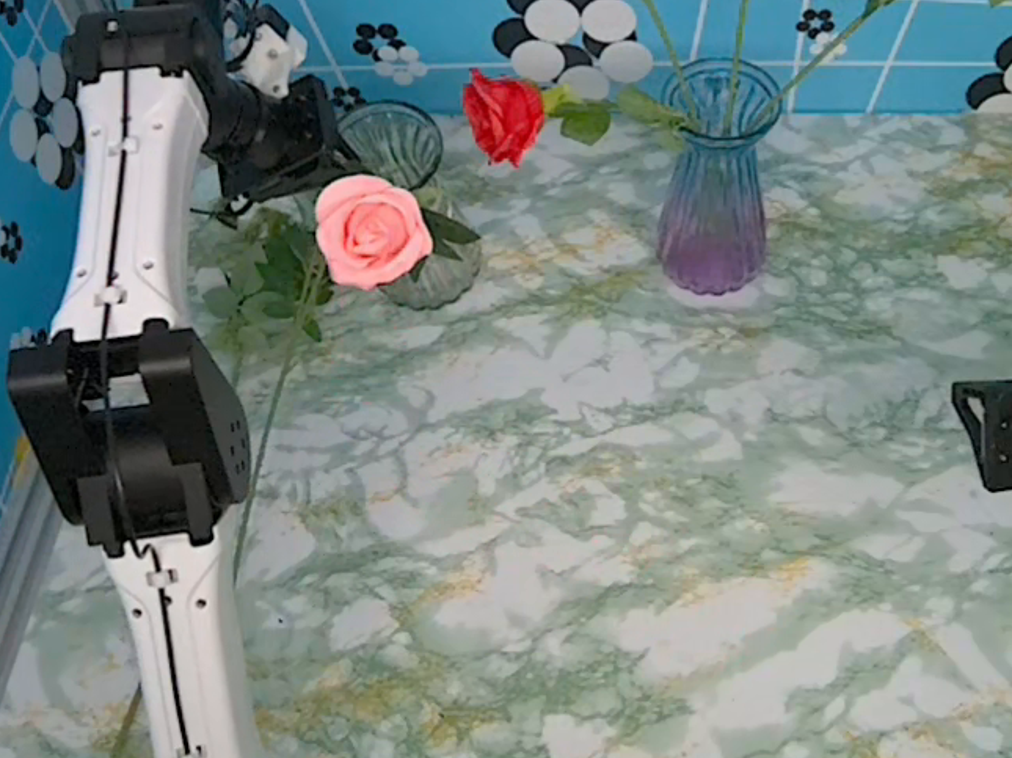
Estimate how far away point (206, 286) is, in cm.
109.7
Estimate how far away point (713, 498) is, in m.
0.96
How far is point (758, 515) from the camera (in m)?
0.96
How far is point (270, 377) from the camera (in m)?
1.02
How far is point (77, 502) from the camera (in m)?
0.61
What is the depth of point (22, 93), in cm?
104.1
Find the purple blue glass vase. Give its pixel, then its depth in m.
(716, 211), 1.077 m
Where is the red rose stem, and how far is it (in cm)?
(592, 120), 88.4 cm
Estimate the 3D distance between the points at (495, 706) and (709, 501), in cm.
23.6
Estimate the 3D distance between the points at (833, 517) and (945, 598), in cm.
10.6
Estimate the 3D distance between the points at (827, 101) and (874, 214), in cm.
15.0
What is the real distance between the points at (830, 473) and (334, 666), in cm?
42.7
